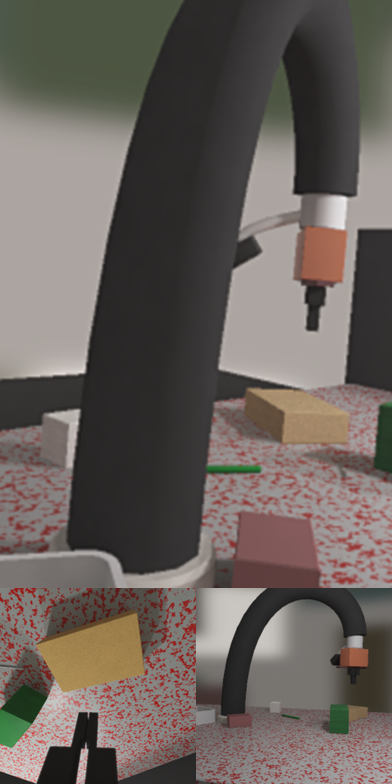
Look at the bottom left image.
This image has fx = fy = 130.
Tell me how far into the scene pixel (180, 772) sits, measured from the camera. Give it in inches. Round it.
about 13 inches
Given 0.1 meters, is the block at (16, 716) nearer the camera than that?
no
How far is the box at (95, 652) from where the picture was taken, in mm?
about 157 millimeters
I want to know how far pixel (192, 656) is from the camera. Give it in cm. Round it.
about 19 centimeters
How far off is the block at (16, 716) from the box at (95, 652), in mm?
about 143 millimeters
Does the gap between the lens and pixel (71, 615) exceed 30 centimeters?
no
